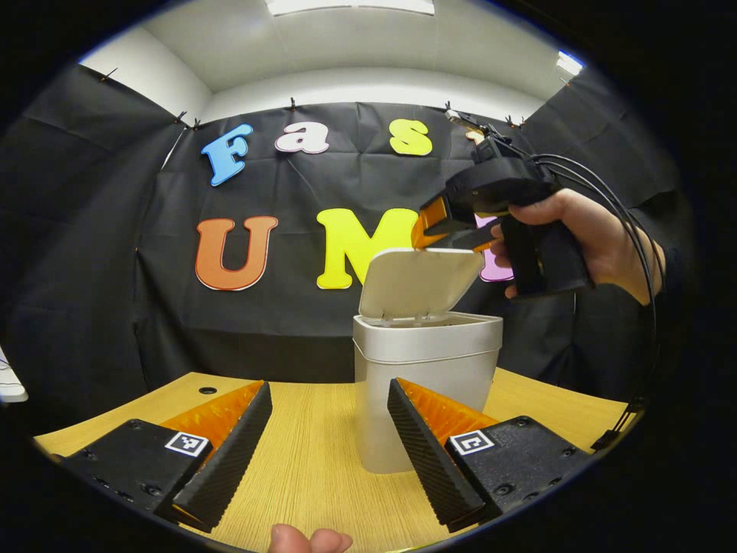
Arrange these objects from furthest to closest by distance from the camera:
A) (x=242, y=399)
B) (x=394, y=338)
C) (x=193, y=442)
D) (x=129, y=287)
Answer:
1. (x=129, y=287)
2. (x=394, y=338)
3. (x=242, y=399)
4. (x=193, y=442)

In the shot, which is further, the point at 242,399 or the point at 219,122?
the point at 219,122

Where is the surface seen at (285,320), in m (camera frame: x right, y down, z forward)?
(-0.231, 0.143, 0.654)

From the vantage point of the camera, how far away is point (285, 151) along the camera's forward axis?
76.6cm

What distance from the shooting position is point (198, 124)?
73.0 cm

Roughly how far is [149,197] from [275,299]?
0.688 meters

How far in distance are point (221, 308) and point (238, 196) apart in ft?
1.443

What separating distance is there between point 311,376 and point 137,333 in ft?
2.036

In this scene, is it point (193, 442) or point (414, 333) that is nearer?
point (193, 442)

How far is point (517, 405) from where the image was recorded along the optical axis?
419 millimetres

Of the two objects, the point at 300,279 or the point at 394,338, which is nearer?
the point at 394,338

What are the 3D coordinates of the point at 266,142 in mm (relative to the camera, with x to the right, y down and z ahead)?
(-378, -603, 764)

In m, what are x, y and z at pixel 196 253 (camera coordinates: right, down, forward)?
(-0.560, -0.091, 0.657)

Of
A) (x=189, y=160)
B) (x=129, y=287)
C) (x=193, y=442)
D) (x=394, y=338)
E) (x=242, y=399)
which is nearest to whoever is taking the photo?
(x=193, y=442)

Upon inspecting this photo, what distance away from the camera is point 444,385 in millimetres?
238

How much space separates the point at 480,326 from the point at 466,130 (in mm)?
1067

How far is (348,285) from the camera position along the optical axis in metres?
0.705

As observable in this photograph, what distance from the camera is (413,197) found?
789mm

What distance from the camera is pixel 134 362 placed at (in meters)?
0.481

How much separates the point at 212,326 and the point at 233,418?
680mm

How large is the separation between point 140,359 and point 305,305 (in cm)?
64.8

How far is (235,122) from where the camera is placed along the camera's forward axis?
0.757 metres

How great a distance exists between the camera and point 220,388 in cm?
49.9
